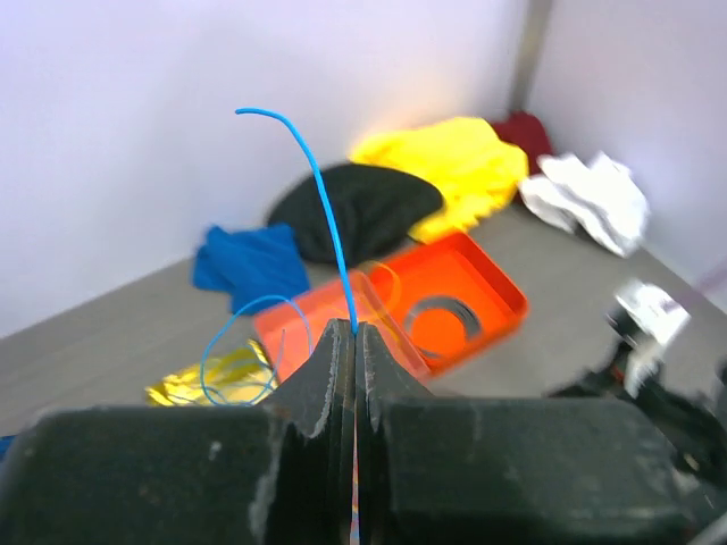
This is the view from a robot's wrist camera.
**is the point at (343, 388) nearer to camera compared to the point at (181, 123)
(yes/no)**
yes

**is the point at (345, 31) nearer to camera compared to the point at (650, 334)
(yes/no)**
no

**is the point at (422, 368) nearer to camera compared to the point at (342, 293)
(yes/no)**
yes

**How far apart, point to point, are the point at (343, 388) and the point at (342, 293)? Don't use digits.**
sixty-four centimetres

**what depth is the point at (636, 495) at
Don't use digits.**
three centimetres

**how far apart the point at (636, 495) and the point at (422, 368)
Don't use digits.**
fifty-nine centimetres

